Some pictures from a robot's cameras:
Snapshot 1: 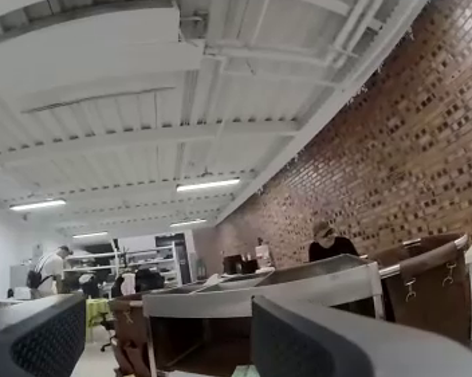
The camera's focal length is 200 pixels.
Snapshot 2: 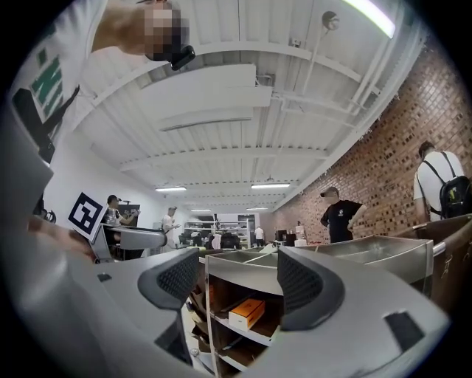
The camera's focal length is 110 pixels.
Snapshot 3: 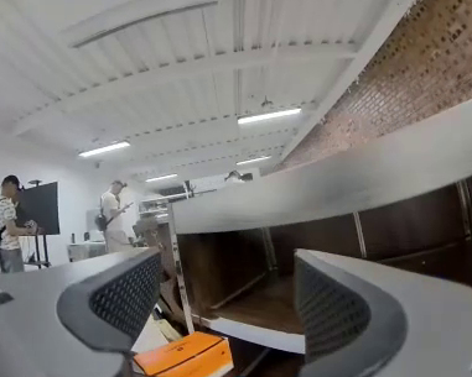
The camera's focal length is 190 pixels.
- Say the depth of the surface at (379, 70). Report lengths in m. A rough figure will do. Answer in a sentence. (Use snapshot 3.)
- It's about 1.8 m away.
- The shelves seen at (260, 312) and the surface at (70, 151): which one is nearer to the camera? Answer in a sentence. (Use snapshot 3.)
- The shelves seen at (260, 312) are in front.
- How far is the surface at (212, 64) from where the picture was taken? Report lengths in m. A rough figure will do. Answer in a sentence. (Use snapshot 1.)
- It's about 1.9 m away.
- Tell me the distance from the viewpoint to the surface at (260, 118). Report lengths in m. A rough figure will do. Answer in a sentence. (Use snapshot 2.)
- The camera is 1.7 m from the surface at (260, 118).
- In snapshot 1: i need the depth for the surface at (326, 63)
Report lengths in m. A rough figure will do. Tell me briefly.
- Estimated at 1.9 m.
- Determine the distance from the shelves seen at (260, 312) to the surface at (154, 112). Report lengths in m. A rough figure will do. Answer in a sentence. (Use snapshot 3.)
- I get 3.3 m.
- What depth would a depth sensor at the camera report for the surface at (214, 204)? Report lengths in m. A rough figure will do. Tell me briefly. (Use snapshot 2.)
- Estimated at 4.5 m.
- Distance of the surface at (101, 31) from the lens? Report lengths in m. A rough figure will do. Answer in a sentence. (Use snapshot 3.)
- It's 1.0 m away.
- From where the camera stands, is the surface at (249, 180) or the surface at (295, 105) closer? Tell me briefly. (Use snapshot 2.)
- The surface at (295, 105), by the look of it.
